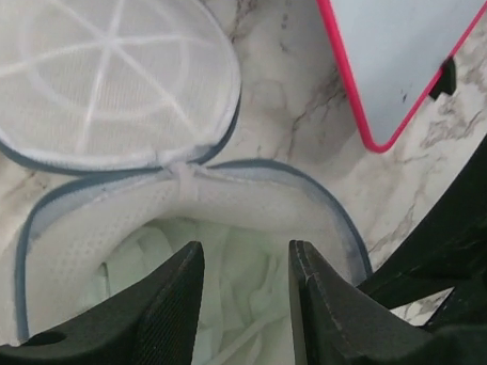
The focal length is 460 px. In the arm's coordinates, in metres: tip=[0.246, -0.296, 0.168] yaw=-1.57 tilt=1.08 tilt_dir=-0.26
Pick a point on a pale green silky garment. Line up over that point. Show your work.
Pale green silky garment: at (242, 320)
Where the gripper would land: (144, 255)
Error right in the picture ≈ 0.058 m
Error up in the picture ≈ -0.040 m
Picture right, in the arm's axes = (cos(yaw), sin(yaw)) = (cos(-1.57), sin(-1.57)) = (0.001, -1.000)
Picture up, in the arm's axes = (-sin(yaw), cos(yaw)) = (1.000, 0.001)
Move = error right · picture right + error up · picture up = 0.058 · (0.001, -1.000) + (-0.040) · (1.000, 0.001) = (-0.040, -0.058) m
Goal = tip + move = (0.246, -0.296) + (-0.040, -0.058) = (0.206, -0.354) m
Length of the move = √((-0.040)² + (-0.058)²) = 0.070 m
Lined up to begin with (within 0.02 m)? 0.070 ≥ 0.02, so no
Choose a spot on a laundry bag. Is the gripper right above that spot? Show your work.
Laundry bag: at (105, 56)
Where the gripper would land: (144, 255)
Error right in the picture ≈ -0.032 m
Error up in the picture ≈ 0.116 m
Picture right, in the arm's axes = (cos(yaw), sin(yaw)) = (cos(-1.57), sin(-1.57)) = (0.001, -1.000)
Picture up, in the arm's axes = (-sin(yaw), cos(yaw)) = (1.000, 0.001)
Move = error right · picture right + error up · picture up = -0.032 · (0.001, -1.000) + 0.116 · (1.000, 0.001) = (0.116, 0.032) m
Goal = tip + move = (0.246, -0.296) + (0.116, 0.032) = (0.362, -0.264) m
Length of the move = √(0.116² + 0.032²) = 0.120 m
Lined up (within 0.02 m)? 0.120 ≥ 0.02, so no
